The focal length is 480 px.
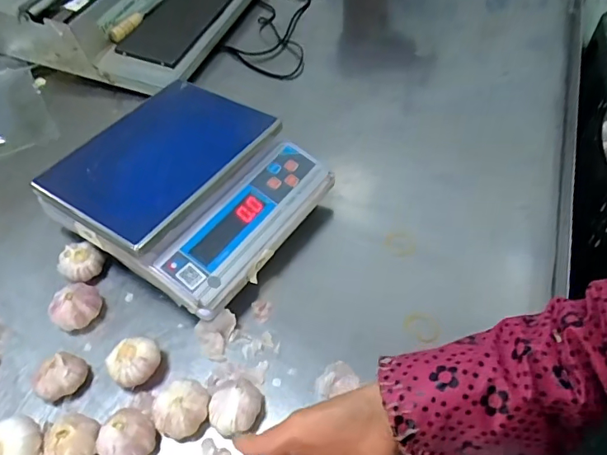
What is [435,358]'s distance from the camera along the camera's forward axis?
0.419m

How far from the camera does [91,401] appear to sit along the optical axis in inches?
22.05

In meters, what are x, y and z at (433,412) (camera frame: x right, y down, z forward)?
(0.105, 0.150, 0.392)

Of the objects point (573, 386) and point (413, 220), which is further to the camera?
point (413, 220)

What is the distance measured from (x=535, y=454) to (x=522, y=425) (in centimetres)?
5.8

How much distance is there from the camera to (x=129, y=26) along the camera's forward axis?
101.1 centimetres

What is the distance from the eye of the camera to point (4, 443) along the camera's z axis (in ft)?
1.610

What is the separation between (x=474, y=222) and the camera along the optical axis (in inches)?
31.23

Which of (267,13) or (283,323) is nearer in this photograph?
(283,323)

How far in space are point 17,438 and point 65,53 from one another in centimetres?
70.7

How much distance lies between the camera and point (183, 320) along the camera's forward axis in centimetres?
61.5

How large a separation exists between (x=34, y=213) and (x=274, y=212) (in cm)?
38.9

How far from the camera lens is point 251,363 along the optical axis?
1.873 feet

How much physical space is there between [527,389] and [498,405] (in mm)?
26

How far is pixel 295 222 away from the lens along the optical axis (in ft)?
2.144

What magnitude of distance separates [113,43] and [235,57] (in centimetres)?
24.4

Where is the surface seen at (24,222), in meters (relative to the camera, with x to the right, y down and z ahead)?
(-0.428, -0.008, 0.743)

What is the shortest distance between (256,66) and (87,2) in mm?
340

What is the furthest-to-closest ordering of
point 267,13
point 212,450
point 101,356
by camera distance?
point 267,13
point 101,356
point 212,450

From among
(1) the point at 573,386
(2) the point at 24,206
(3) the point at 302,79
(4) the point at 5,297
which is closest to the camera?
(1) the point at 573,386

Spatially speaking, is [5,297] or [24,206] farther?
[24,206]

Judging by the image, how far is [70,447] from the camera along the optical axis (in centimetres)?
49.1

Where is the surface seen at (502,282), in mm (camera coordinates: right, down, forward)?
(345, 95, 838)
